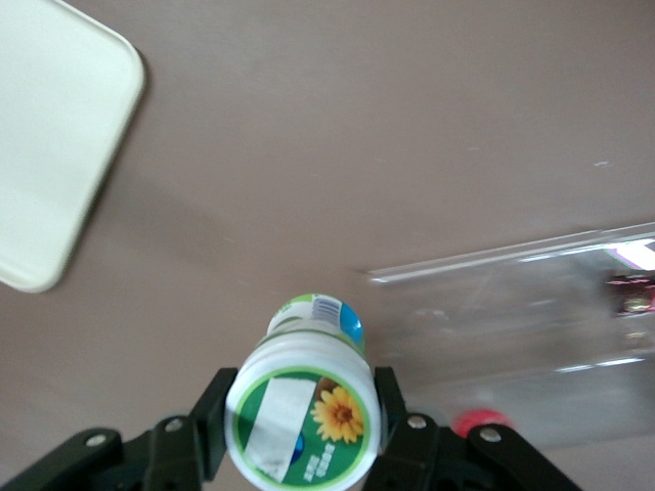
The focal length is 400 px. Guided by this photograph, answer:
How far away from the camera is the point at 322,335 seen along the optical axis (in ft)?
0.466

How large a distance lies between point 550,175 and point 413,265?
0.507 feet

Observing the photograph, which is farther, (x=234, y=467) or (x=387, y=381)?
(x=234, y=467)

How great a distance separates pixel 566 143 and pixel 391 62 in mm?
181

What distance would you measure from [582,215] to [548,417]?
22.0 centimetres

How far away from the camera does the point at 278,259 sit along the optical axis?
392 millimetres

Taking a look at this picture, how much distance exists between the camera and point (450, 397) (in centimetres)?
41.9

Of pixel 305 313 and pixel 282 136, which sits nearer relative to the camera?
pixel 305 313

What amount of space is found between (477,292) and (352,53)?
25.8 centimetres

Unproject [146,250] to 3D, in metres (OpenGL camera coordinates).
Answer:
(-0.185, -0.004, -0.392)

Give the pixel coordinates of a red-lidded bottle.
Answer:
(479, 417)

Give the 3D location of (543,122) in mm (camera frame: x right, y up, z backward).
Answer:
(197, 115, -364)

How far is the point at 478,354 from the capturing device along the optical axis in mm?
409

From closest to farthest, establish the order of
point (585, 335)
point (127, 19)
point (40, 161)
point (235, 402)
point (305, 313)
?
point (235, 402) < point (305, 313) < point (127, 19) < point (40, 161) < point (585, 335)

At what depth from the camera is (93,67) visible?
14.03 inches

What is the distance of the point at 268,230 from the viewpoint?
0.387 m

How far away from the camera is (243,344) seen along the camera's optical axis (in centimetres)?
41.0

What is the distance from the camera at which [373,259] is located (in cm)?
39.1
